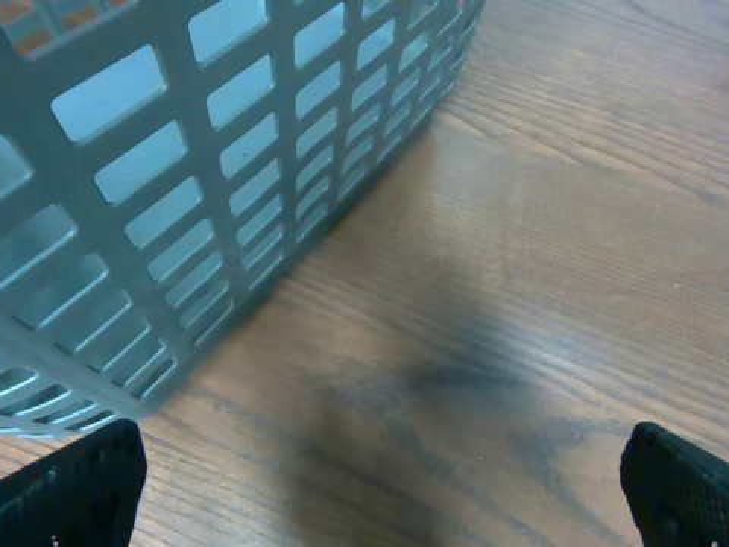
1. How far must the arm move sideways so the gripper is aligned with the grey basket near (81, 190) in centimeters? Just the number. Count right as positive.
-7.0
2. Moving forward 8 cm along where it's aimed, does the hand stay short of the grey basket near (81, 190)? Reply YES or NO.
NO
